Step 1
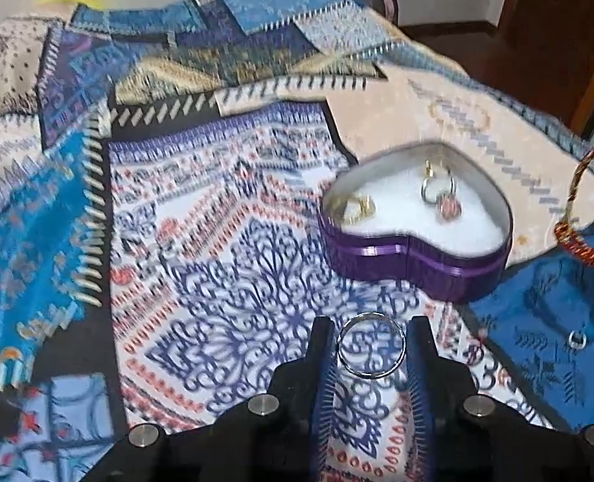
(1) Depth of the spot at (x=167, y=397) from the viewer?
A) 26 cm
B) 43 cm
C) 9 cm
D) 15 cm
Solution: D
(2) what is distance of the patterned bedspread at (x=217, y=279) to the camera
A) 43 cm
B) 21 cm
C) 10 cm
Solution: B
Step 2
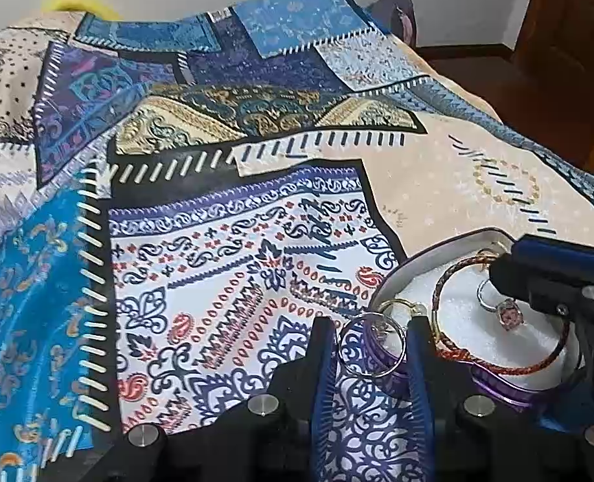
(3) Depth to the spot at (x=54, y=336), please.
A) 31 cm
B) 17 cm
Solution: B
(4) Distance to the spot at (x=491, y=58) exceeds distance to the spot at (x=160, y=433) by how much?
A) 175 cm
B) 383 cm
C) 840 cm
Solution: A
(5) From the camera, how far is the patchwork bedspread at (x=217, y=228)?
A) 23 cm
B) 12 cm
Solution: A
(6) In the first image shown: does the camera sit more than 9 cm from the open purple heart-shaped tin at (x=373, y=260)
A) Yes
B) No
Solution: A
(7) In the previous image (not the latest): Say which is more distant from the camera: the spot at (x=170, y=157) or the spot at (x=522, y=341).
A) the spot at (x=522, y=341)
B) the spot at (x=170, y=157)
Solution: B
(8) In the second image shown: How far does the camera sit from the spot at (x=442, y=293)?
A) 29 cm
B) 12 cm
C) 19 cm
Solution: C
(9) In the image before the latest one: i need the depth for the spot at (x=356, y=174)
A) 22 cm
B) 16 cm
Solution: A
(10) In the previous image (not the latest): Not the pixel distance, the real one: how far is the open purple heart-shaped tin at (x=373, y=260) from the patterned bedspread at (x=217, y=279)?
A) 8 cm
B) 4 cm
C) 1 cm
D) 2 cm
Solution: A
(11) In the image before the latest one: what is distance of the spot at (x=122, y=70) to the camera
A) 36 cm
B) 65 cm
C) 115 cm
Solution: A
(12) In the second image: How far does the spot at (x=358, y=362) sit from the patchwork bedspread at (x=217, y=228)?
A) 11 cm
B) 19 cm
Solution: A
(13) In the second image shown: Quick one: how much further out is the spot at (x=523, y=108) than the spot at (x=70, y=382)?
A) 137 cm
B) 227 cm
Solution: A
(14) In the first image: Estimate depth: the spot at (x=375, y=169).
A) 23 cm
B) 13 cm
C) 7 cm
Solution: A
